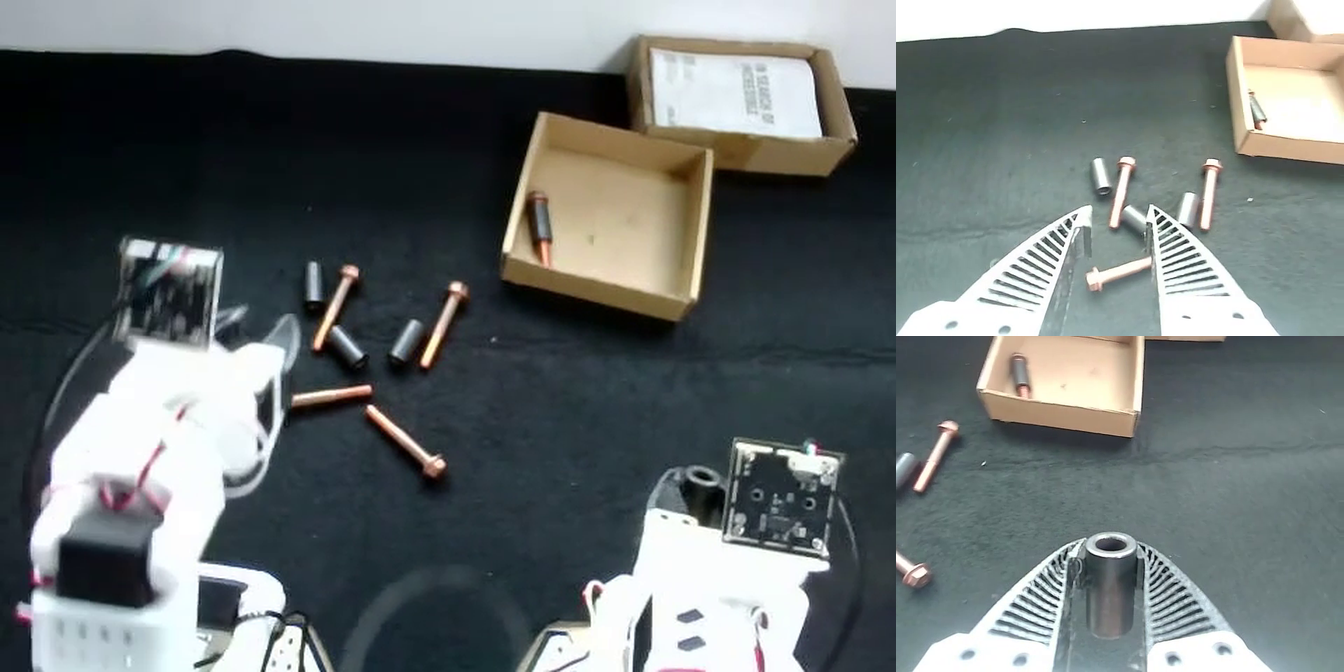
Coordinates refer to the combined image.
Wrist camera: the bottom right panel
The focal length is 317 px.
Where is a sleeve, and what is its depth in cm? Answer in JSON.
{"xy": [1109, 584], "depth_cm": 11.9}
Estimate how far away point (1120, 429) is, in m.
0.340
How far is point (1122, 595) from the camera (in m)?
0.122
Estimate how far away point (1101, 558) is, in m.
0.115
